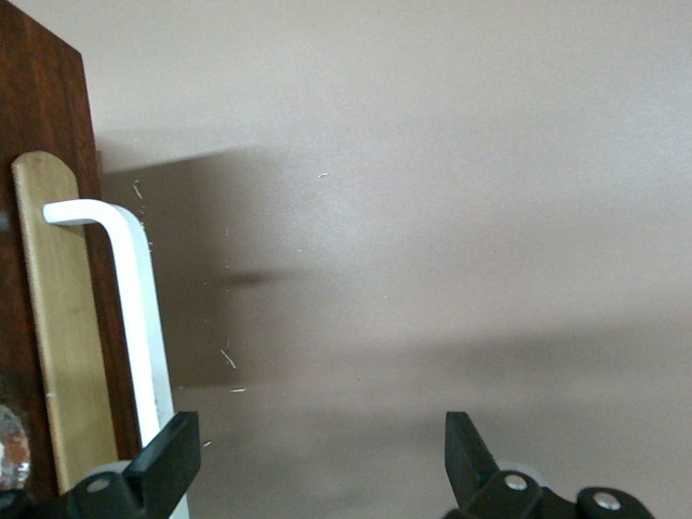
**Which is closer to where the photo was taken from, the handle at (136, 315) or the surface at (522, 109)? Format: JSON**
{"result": "handle at (136, 315)"}

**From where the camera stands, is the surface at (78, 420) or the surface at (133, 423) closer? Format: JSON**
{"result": "surface at (78, 420)"}

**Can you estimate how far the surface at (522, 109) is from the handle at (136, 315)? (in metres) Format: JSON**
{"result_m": 0.259}

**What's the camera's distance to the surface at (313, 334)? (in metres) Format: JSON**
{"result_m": 0.298}

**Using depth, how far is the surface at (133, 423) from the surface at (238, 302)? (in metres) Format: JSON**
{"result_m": 0.120}

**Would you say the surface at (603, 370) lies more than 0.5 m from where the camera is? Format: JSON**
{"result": false}

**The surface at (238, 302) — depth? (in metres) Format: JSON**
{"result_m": 0.303}

